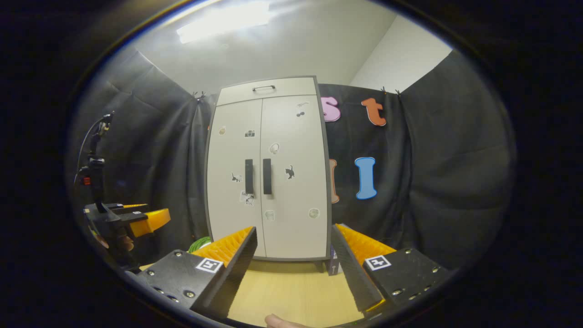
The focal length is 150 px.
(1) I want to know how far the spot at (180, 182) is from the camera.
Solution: Somewhere near 0.752 m.
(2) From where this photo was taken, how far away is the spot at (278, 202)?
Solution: 0.520 m.
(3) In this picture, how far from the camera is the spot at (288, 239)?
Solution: 0.497 m from the camera.
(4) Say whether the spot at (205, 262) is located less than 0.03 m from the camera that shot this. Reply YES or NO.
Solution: NO.
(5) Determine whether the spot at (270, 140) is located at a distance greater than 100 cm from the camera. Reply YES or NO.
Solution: NO.
